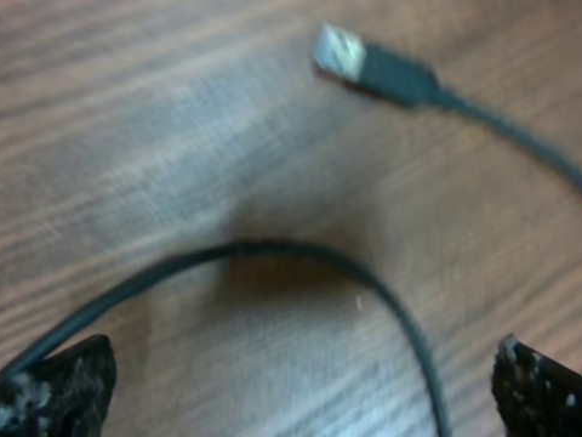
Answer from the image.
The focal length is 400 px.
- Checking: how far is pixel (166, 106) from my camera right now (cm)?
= 12.4
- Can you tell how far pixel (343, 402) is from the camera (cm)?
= 13.4
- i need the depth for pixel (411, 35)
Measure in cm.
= 13.0
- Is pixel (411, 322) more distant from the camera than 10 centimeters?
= yes
